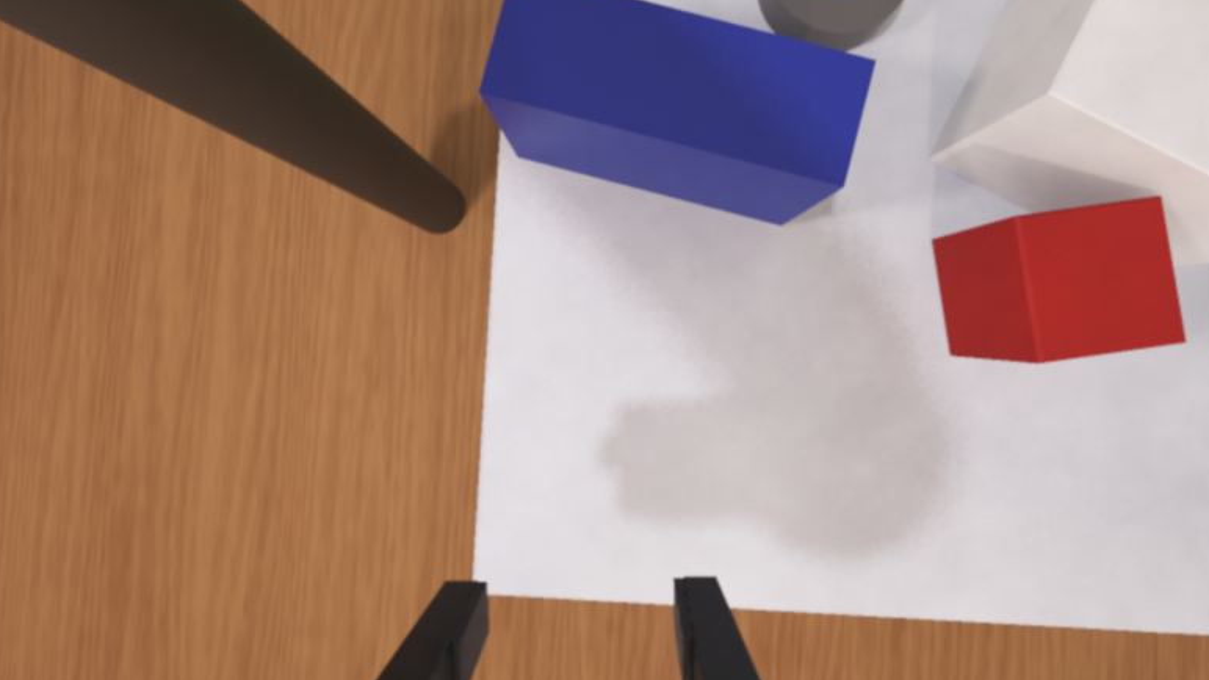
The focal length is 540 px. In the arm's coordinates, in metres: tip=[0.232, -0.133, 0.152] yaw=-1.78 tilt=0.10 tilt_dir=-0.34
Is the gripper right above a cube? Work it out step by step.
Cube: at (1061, 284)
Going straight down, the gripper lands at: (603, 442)
Offset right in the picture ≈ 0.169 m
Offset up in the picture ≈ 0.064 m
Picture right, in the arm's axes = (cos(yaw), sin(yaw)) = (cos(-1.78), sin(-1.78)) = (-0.208, -0.978)
Picture up, in the arm's axes = (-sin(yaw), cos(yaw)) = (0.978, -0.208)
Move = offset right * picture right + offset up * picture up = 0.169 * (-0.208, -0.978) + 0.064 * (0.978, -0.208) = (0.027, -0.179) m
Goal = tip + move = (0.232, -0.133) + (0.027, -0.179) = (0.259, -0.312) m
Length of the move = sqrt(0.027^2 + (-0.179)^2) = 0.181 m
Lined up (within 0.02 m)? 0.181 >= 0.02, so no
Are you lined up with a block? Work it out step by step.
Block: at (672, 99)
Going straight down, the gripper lands at: (603, 442)
Offset right in the picture ≈ 0.029 m
Offset up in the picture ≈ 0.129 m
Picture right, in the arm's axes = (cos(yaw), sin(yaw)) = (cos(-1.78), sin(-1.78)) = (-0.208, -0.978)
Picture up, in the arm's axes = (-sin(yaw), cos(yaw)) = (0.978, -0.208)
Move = offset right * picture right + offset up * picture up = 0.029 * (-0.208, -0.978) + 0.129 * (0.978, -0.208) = (0.120, -0.055) m
Goal = tip + move = (0.232, -0.133) + (0.120, -0.055) = (0.352, -0.188) m
Length of the move = sqrt(0.120^2 + (-0.055)^2) = 0.132 m
Lined up (within 0.02 m)? 0.132 >= 0.02, so no
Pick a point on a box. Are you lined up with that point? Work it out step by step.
Box: at (1137, 88)
Going straight down, the gripper lands at: (603, 442)
Offset right in the picture ≈ 0.183 m
Offset up in the picture ≈ 0.128 m
Picture right, in the arm's axes = (cos(yaw), sin(yaw)) = (cos(-1.78), sin(-1.78)) = (-0.208, -0.978)
Picture up, in the arm's axes = (-sin(yaw), cos(yaw)) = (0.978, -0.208)
Move = offset right * picture right + offset up * picture up = 0.183 * (-0.208, -0.978) + 0.128 * (0.978, -0.208) = (0.087, -0.206) m
Goal = tip + move = (0.232, -0.133) + (0.087, -0.206) = (0.319, -0.339) m
Length of the move = sqrt(0.087^2 + (-0.206)^2) = 0.224 m
Lined up (within 0.02 m)? 0.224 >= 0.02, so no
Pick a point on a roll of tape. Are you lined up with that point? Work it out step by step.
Roll of tape: at (826, 13)
Going straight down, the gripper lands at: (603, 442)
Offset right in the picture ≈ 0.103 m
Offset up in the picture ≈ 0.186 m
Picture right, in the arm's axes = (cos(yaw), sin(yaw)) = (cos(-1.78), sin(-1.78)) = (-0.208, -0.978)
Picture up, in the arm's axes = (-sin(yaw), cos(yaw)) = (0.978, -0.208)
Move = offset right * picture right + offset up * picture up = 0.103 * (-0.208, -0.978) + 0.186 * (0.978, -0.208) = (0.160, -0.139) m
Goal = tip + move = (0.232, -0.133) + (0.160, -0.139) = (0.392, -0.272) m
Length of the move = sqrt(0.160^2 + (-0.139)^2) = 0.212 m
Lined up (within 0.02 m)? 0.212 >= 0.02, so no
